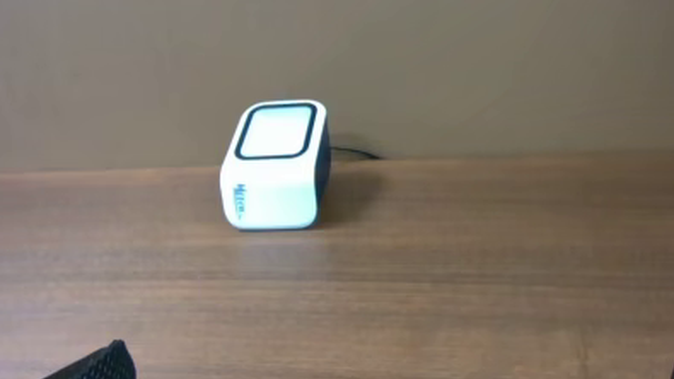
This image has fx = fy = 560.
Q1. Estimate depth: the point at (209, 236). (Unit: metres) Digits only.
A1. 0.535

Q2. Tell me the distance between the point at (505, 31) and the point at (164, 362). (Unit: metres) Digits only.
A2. 0.427

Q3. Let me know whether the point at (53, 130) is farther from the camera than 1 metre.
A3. no

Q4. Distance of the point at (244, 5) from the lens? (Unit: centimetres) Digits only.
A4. 59.2

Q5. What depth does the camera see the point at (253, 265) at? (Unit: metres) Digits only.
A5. 0.478

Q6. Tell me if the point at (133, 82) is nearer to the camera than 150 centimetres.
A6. yes

